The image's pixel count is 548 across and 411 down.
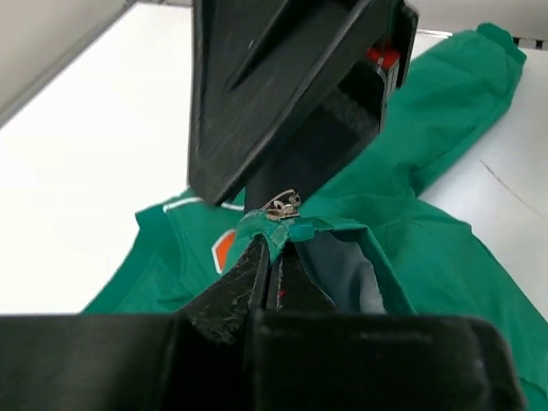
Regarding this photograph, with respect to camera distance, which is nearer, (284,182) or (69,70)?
(284,182)

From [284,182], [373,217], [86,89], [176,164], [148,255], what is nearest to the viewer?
[284,182]

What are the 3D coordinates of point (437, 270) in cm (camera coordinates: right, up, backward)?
(11.6, -4.6, -29.1)

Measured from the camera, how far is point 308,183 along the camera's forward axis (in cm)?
18.9

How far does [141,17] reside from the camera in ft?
2.356

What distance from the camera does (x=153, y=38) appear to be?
2.207 feet

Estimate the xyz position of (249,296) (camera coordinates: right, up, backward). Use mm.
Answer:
(-6, -20, -94)

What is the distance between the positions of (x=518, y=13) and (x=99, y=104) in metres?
0.606

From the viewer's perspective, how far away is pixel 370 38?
5.08 inches

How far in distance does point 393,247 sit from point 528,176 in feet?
0.665

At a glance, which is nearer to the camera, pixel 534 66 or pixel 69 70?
pixel 534 66

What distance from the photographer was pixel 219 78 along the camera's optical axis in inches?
5.21

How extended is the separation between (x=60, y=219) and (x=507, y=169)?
0.487m

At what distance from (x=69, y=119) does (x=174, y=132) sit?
0.164 m

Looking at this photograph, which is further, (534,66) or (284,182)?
(534,66)

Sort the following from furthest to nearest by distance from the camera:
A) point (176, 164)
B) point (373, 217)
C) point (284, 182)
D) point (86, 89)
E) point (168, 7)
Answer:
point (168, 7)
point (86, 89)
point (176, 164)
point (373, 217)
point (284, 182)

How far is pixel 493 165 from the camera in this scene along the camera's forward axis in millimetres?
427

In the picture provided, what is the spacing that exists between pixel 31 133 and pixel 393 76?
1.808ft

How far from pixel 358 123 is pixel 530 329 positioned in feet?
0.651

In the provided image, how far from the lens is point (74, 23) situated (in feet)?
2.284

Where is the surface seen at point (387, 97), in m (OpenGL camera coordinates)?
(0.050, 0.047, -0.180)

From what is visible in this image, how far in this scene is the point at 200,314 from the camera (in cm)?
8.4

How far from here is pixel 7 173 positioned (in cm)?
53.1
